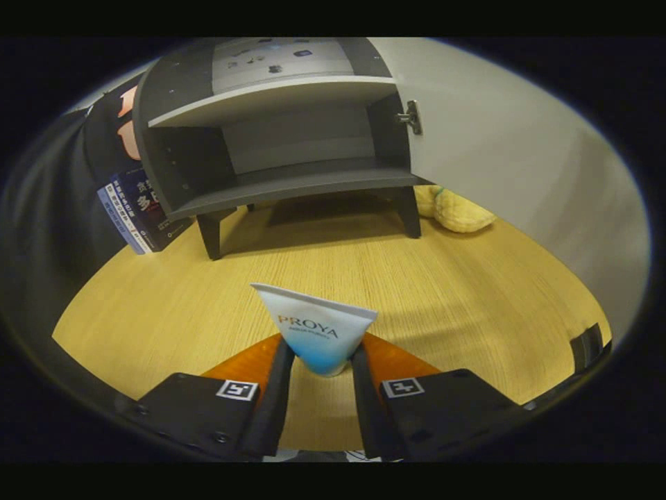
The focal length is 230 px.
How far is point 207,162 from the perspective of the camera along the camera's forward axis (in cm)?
36.7

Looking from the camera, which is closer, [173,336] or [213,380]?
[213,380]

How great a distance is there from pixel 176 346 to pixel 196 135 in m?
0.410

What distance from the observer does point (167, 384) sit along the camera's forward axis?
0.190 feet

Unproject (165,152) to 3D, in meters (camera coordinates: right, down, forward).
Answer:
(-0.255, -0.179, 0.249)

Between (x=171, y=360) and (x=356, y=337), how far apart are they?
0.720 feet

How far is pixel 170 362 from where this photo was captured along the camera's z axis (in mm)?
170

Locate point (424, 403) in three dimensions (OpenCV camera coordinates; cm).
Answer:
(3.4, 6.2, 5.8)

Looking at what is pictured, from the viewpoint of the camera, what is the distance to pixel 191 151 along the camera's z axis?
0.316 meters

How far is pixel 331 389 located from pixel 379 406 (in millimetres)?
99

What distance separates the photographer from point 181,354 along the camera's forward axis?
7.16 inches

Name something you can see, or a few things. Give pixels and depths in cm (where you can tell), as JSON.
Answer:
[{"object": "wooden table", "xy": [162, 312], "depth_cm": 23.8}, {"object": "yellow plush toy", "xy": [458, 210]}, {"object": "small dark grey cabinet", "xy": [280, 138]}]

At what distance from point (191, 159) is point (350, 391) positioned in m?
0.448

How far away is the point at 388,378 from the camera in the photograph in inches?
3.37

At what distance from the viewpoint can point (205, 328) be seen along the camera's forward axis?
0.703ft

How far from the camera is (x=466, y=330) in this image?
0.177m

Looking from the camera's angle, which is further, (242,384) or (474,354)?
(474,354)

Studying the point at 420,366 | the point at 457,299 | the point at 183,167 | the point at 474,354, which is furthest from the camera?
the point at 183,167
